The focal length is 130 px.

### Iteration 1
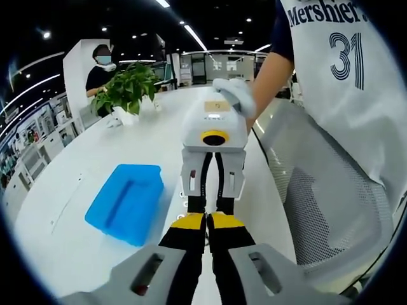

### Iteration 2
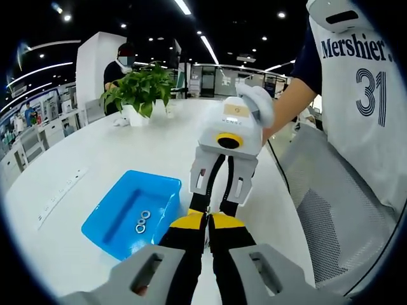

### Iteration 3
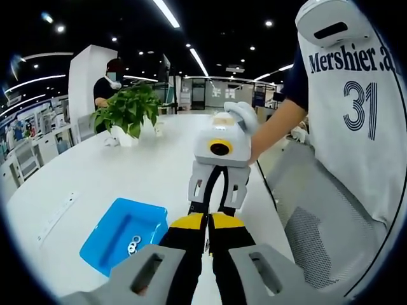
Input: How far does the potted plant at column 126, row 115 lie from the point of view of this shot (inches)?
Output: 20.8
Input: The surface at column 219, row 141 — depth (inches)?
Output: 5.9
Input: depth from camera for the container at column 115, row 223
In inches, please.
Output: 8.1
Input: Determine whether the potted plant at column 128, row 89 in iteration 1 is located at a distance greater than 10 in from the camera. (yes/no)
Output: Yes.
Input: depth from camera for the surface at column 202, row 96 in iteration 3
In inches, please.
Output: 215.1
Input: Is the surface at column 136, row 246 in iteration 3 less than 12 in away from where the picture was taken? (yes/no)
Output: Yes.
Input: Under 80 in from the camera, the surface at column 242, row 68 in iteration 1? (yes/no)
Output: No.
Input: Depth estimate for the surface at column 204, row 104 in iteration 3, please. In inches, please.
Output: 218.0
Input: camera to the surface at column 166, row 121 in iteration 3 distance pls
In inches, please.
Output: 51.9
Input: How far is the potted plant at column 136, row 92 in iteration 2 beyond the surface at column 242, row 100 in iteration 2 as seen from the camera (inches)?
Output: 14.8
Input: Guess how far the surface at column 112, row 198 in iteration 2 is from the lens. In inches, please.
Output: 7.5
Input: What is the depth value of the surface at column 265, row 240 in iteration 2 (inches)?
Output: 7.0
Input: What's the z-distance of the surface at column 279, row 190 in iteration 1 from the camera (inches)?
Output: 10.9
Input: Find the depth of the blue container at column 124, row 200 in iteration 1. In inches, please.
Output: 9.9
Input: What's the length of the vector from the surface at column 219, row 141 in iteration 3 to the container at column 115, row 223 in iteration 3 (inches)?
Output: 10.5
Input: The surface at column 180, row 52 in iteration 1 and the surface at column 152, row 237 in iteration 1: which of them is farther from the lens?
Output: surface at column 180, row 52 in iteration 1
